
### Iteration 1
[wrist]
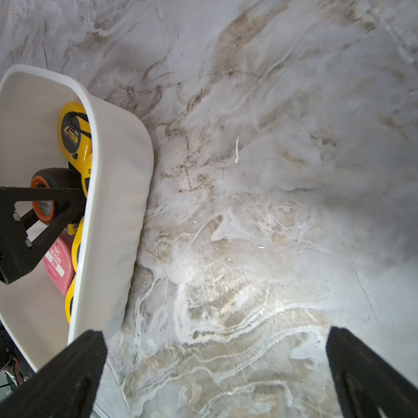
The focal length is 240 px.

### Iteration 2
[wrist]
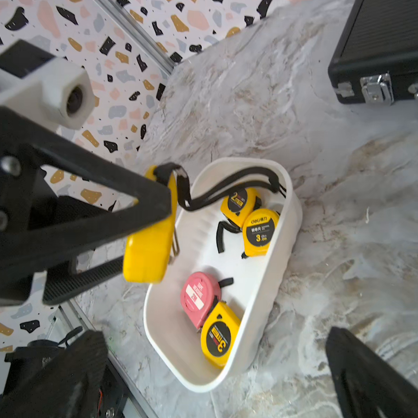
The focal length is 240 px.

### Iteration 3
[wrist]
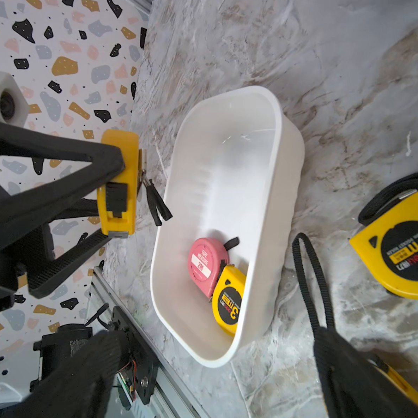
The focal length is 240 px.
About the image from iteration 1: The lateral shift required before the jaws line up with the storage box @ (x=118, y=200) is 75 mm left.
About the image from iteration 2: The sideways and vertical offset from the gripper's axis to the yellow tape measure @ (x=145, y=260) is 36 mm left and 15 mm up.
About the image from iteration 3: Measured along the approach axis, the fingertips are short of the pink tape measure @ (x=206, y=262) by 171 mm.
